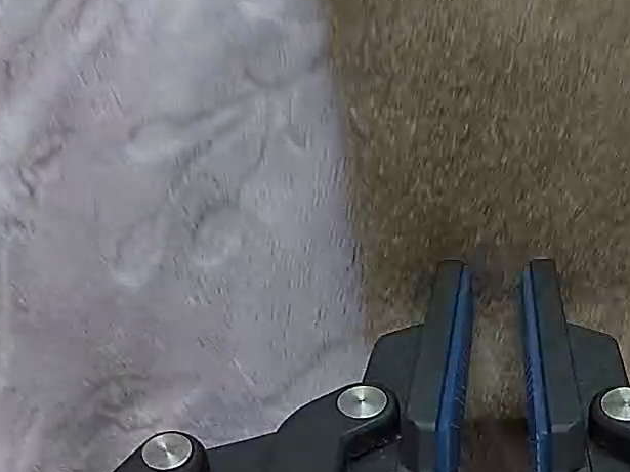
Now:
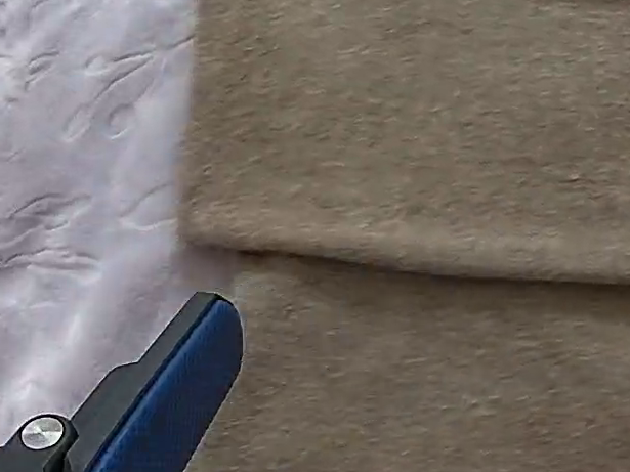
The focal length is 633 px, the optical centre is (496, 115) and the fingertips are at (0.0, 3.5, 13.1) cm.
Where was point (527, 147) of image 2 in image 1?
out of view
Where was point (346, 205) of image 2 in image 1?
out of view
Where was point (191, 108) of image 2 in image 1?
[358, 196]
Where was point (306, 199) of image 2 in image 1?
[629, 324]
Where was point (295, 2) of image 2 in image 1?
out of view
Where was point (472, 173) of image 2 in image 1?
out of view
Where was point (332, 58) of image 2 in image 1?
[605, 70]
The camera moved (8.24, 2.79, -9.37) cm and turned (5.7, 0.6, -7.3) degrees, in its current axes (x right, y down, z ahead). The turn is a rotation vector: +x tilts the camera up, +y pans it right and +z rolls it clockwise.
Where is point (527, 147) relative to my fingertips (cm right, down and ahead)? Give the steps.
In image 1: out of view, so can't triangulate
Depth: about 22.3 cm
Right of the camera = (x - centre x) * depth / focal length = (527 - 496) * 22.3 / 633 = 1.1 cm
Down from the camera = (y - centre y) * depth / focal length = (147 - 115) * 22.3 / 633 = 1.1 cm
Offset = (right, down, depth) - fingertips = (1.1, 1.1, 22.3) - (0.0, 3.5, 13.1) = (1.1, -2.4, 9.2) cm
Would the fingertips close on that exact spot? no
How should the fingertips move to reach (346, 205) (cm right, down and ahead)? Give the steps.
In image 1: out of view, so can't triangulate
Depth: about 20.7 cm
Right of the camera = (x - centre x) * depth / focal length = (346 - 496) * 20.7 / 633 = -4.9 cm
Down from the camera = (y - centre y) * depth / focal length = (205 - 115) * 20.7 / 633 = 2.9 cm
Offset = (right, down, depth) - fingertips = (-4.9, 2.9, 20.7) - (0.0, 3.5, 13.1) = (-4.9, -0.6, 7.6) cm
Would the fingertips close on that exact spot? no
